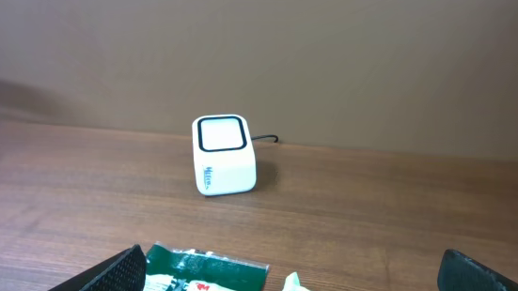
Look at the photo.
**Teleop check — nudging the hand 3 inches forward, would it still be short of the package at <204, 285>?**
Yes

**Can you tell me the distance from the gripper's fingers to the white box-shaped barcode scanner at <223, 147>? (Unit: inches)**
14.8

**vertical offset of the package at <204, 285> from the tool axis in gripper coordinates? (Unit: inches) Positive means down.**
6.7

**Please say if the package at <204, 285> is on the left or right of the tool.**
left

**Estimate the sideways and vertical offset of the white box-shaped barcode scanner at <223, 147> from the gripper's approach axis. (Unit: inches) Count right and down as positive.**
-4.1, 4.4

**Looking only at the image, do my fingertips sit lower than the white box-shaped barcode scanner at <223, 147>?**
Yes

